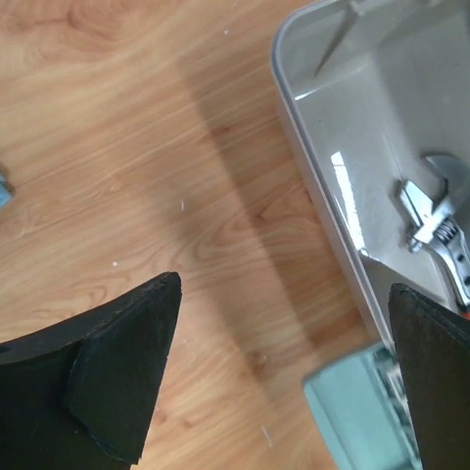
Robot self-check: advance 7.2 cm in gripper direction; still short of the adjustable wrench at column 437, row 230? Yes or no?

yes

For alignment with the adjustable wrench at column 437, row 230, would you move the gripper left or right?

Relative to the end effector, the adjustable wrench at column 437, row 230 falls on the right.

